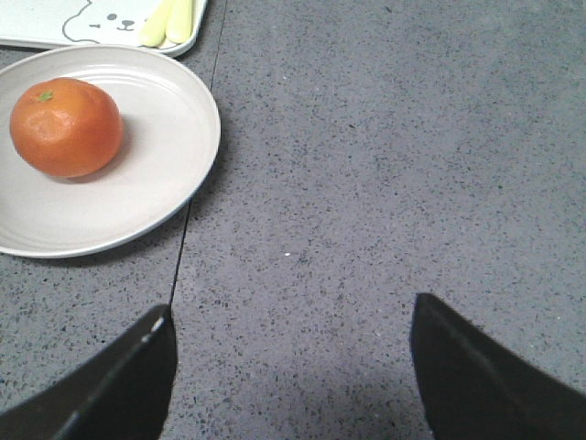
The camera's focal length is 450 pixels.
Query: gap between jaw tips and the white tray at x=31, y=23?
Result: I estimate 449mm.
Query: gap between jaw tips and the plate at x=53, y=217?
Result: I estimate 260mm.
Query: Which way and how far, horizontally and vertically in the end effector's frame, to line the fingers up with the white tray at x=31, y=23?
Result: You'd move 250mm to the left and 85mm up.
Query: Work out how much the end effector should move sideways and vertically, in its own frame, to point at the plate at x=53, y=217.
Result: You'd move 168mm to the left and 45mm down.
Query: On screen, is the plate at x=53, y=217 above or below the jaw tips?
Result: In the photo, the plate at x=53, y=217 is above the jaw tips.
